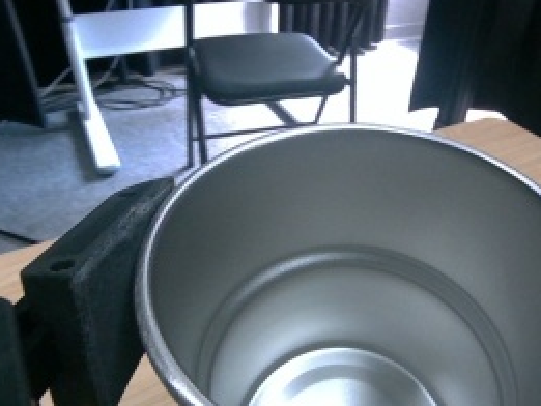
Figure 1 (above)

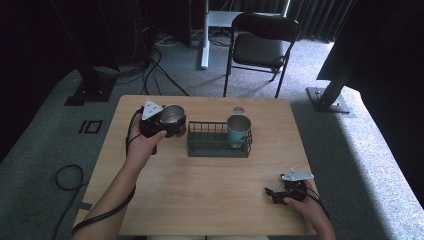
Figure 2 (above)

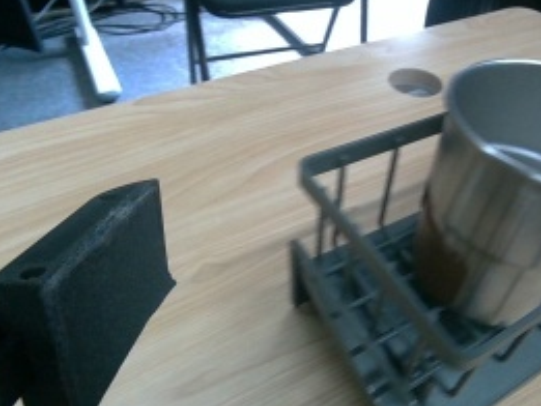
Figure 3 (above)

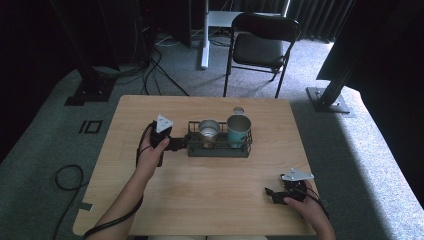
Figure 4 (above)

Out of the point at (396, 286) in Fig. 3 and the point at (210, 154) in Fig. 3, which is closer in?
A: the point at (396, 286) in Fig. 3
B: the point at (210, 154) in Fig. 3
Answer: A
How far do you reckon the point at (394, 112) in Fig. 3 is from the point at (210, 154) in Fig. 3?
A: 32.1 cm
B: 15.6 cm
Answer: B
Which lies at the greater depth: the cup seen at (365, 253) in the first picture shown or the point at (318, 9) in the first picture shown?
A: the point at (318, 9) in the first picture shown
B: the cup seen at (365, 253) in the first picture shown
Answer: A
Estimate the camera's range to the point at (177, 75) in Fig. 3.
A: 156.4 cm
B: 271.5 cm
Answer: A
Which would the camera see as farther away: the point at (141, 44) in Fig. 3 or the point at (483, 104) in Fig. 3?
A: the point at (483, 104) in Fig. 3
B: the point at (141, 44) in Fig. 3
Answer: B
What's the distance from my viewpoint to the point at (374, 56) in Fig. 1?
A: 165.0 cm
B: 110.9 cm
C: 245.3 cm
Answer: C
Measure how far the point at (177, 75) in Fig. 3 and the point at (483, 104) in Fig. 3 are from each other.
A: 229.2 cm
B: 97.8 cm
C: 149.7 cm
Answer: C
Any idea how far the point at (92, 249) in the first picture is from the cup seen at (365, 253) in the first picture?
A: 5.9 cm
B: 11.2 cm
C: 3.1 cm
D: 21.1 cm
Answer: A
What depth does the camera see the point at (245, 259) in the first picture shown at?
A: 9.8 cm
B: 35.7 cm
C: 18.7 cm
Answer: A
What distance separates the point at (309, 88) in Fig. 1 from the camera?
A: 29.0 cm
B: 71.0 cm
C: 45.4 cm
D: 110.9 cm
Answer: D
